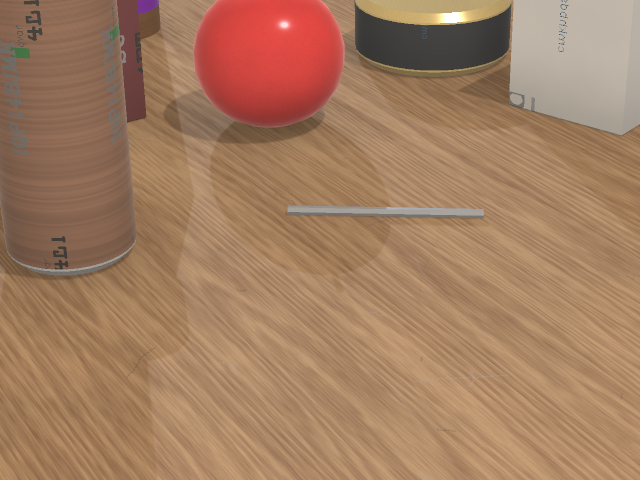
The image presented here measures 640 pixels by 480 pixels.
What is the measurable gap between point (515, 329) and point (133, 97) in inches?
10.34

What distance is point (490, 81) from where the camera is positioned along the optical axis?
74.7 cm

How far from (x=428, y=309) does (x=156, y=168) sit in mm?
176

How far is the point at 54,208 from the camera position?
54.8 centimetres

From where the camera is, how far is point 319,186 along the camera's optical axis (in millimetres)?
636

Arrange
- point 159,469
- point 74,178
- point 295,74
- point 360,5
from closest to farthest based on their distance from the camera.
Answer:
point 159,469 → point 74,178 → point 295,74 → point 360,5

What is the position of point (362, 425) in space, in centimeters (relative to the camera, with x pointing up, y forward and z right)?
(-6.1, 47.1, 1.4)

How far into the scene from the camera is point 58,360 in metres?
0.510

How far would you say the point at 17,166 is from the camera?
54.3 cm

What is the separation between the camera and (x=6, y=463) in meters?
0.455

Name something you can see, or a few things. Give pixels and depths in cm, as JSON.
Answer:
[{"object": "can", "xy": [432, 35], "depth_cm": 74.0}]

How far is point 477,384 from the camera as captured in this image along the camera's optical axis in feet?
1.613

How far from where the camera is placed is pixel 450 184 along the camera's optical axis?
0.635 m

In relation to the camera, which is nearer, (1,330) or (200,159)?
(1,330)

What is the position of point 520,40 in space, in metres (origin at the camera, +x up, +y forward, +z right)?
(0.098, 0.698, 0.098)

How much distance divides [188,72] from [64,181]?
0.771 feet

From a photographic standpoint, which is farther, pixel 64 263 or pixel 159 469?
pixel 64 263

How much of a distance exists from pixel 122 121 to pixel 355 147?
0.500 feet
